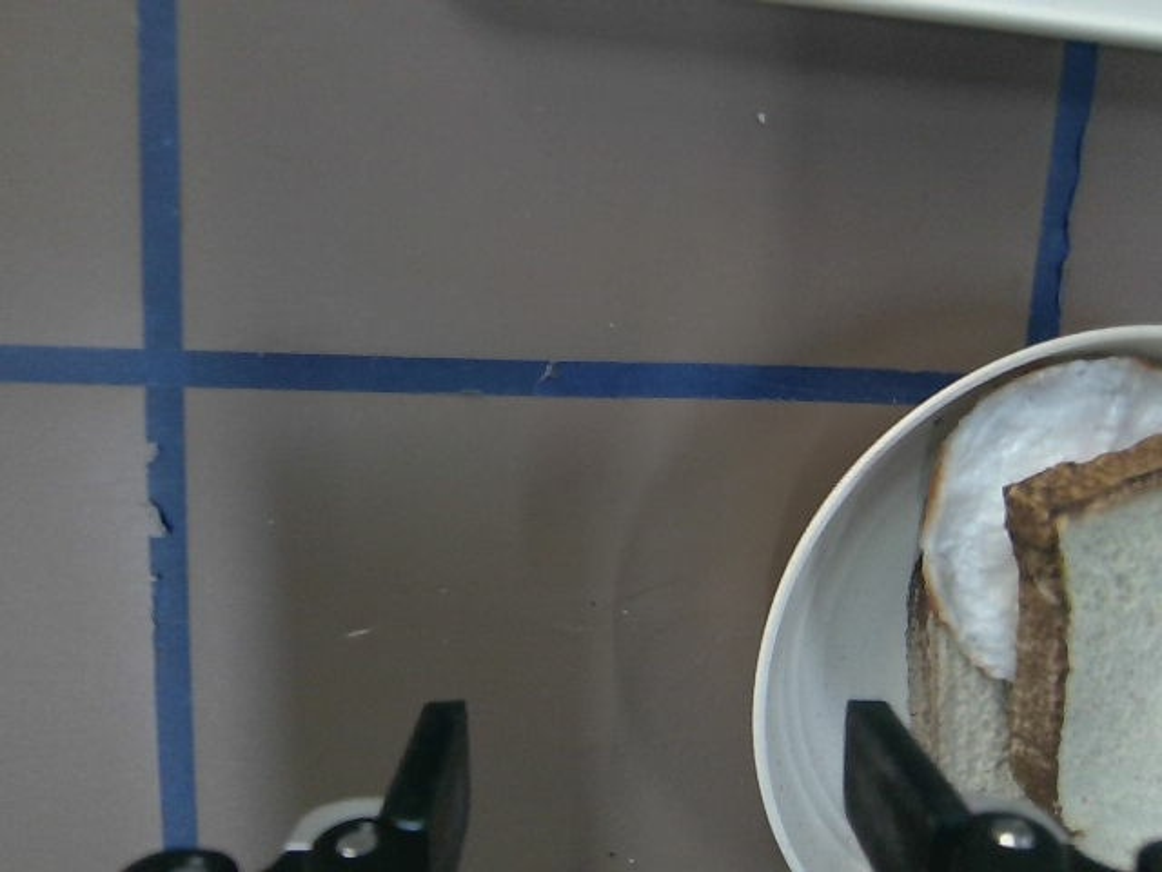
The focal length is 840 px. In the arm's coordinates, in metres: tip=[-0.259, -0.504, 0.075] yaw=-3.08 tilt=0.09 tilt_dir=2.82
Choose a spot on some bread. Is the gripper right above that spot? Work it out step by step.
Bread: at (1083, 522)
Where the gripper would land: (606, 597)
Gap right in the picture: about 0.102 m
Gap up in the picture: about 0.033 m
Picture right, in the arm's axes = (cos(yaw), sin(yaw)) = (cos(-3.08), sin(-3.08)) = (-0.998, -0.062)
Picture up, in the arm's axes = (-sin(yaw), cos(yaw)) = (0.062, -0.998)
Move = gap right * picture right + gap up * picture up = 0.102 * (-0.998, -0.062) + 0.033 * (0.062, -0.998) = (-0.100, -0.039) m
New position = tip + move = (-0.259, -0.504) + (-0.100, -0.039) = (-0.359, -0.543) m
Distance to move = sqrt((-0.100)^2 + (-0.039)^2) = 0.107 m
Lined up (within 0.02 m)? 0.107 >= 0.02, so no
